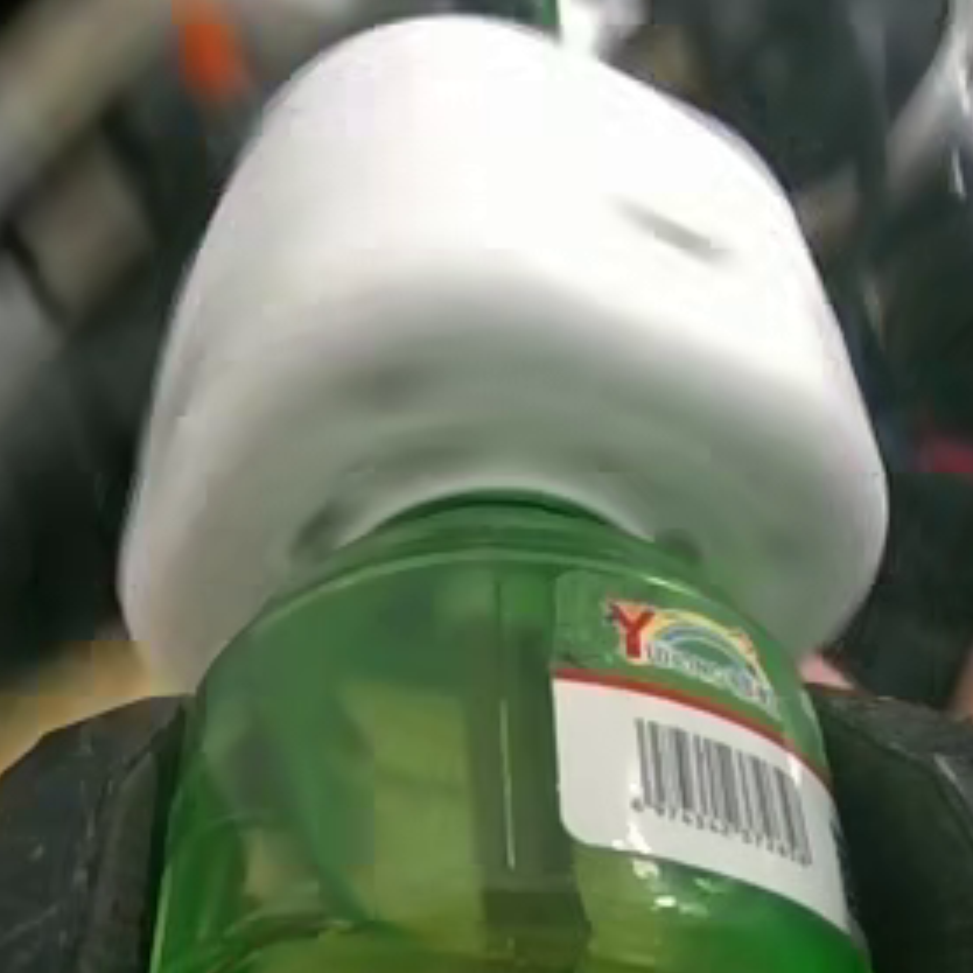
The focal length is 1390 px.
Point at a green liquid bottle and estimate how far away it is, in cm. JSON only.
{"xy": [516, 922], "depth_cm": 6.3}
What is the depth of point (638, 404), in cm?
9.0
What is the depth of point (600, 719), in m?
0.070
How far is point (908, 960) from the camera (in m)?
0.074
